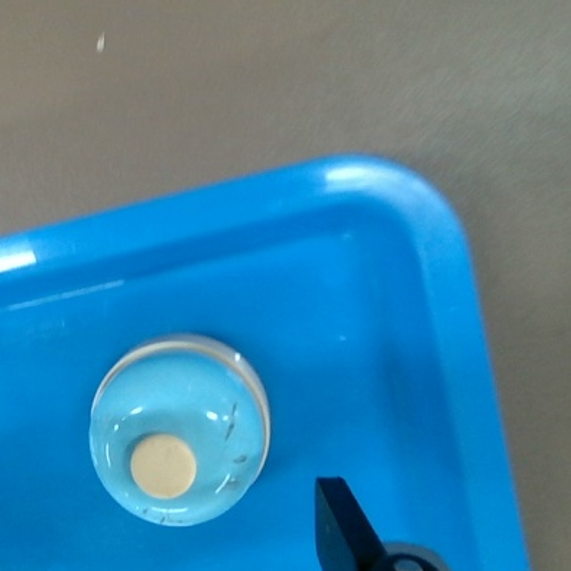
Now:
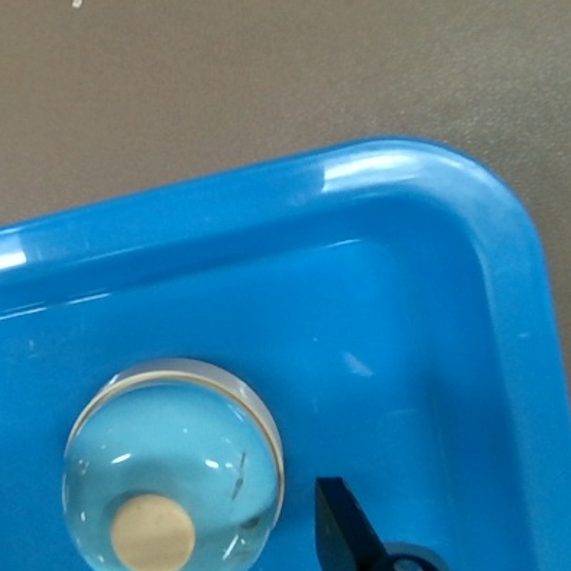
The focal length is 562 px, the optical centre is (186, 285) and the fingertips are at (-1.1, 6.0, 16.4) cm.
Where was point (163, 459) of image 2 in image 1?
[171, 410]
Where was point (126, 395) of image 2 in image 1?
[140, 362]
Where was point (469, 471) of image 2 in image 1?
[417, 426]
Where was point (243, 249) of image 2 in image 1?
[236, 243]
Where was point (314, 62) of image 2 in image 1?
[293, 91]
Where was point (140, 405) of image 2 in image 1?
[152, 370]
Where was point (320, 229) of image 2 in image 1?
[298, 226]
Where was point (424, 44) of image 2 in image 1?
[381, 77]
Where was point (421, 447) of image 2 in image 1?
[381, 407]
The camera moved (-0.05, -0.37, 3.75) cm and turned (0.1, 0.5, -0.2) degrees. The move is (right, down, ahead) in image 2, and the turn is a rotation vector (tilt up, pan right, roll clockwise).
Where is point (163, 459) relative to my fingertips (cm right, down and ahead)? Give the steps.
Match in image 1: (171, 410)
Lens distortion: small
With the camera's turn undone = (171, 410) rotated by (-0.1, -0.5, 0.2) degrees = (166, 411)
Parallax in y = 411 - 459 = -48 px
Pixels from centre = 411 - 285 = 126 px
Depth = (focal length · move down - pixels from centre · move ahead) / parallax = (562 · (-0.37) - 126 · 3.75) / (-48) = (-207.94 - 472.5) / (-48) = -680.44 / (-48) = 14.2 cm
Right of the camera = (x - centre x) · depth / focal length = (163 - 186) · 14.2 / 562 = -0.6 cm
Down from the camera = (y - centre y) · depth / focal length = (459 - 285) · 14.2 / 562 = 4.4 cm
Offset = (right, down, depth) - fingertips = (-0.6, 4.4, 14.2) - (-1.1, 6.0, 16.4) = (0.5, -1.6, -2.2) cm
Between the fingers? maybe
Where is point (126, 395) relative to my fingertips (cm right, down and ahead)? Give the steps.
Match in image 1: (140, 362)
Lens distortion: small
With the camera's turn undone = (140, 362) rotated by (-0.1, -0.5, 0.2) degrees = (135, 363)
Parallax in y = 363 - 395 = -32 px
Pixels from centre = 363 - 285 = 78 px
Depth = (focal length · move down - pixels from centre · move ahead) / parallax = (562 · (-0.37) - 78 · 3.75) / (-32) = (-207.94 - 292.5) / (-32) = -500.44 / (-32) = 15.6 cm
Right of the camera = (x - centre x) · depth / focal length = (126 - 186) · 15.6 / 562 = -1.7 cm
Down from the camera = (y - centre y) · depth / focal length = (395 - 285) · 15.6 / 562 = 3.1 cm
Offset = (right, down, depth) - fingertips = (-1.7, 3.1, 15.6) - (-1.1, 6.0, 16.4) = (-0.6, -2.9, -0.8) cm
Between the fingers? no
